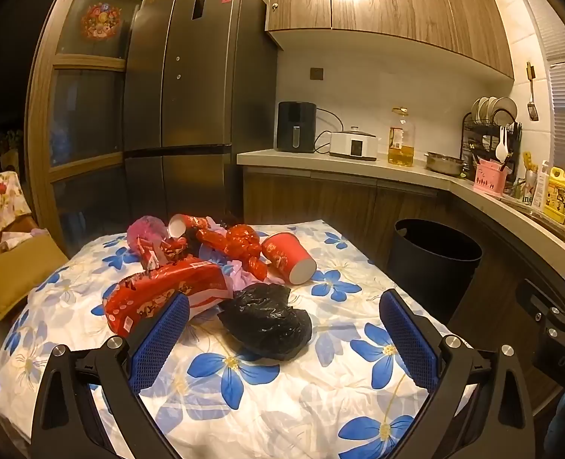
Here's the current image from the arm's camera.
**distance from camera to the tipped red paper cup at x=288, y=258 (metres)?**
Somewhere near 0.367 m.

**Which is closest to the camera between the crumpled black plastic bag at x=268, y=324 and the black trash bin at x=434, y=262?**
The crumpled black plastic bag is closer.

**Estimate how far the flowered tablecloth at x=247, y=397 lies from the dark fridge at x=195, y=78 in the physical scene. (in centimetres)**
Approximately 109.7 cm.

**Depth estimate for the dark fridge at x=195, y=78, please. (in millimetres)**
It's about 810 mm away.

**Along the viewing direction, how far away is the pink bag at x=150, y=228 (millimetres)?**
381 mm or so.

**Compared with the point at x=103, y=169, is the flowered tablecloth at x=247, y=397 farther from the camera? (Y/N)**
N

